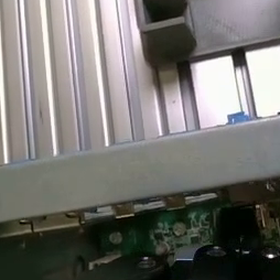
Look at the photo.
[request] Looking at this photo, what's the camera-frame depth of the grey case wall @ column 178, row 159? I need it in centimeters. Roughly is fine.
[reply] ~12 centimeters
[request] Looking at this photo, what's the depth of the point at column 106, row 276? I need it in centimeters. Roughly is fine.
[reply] ~11 centimeters
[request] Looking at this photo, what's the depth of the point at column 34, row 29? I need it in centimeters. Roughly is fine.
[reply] ~34 centimeters
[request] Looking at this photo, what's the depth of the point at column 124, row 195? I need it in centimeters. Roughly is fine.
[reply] ~13 centimeters
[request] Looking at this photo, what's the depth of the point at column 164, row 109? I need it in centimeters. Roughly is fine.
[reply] ~30 centimeters
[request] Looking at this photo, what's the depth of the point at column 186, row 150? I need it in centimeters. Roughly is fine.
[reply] ~12 centimeters
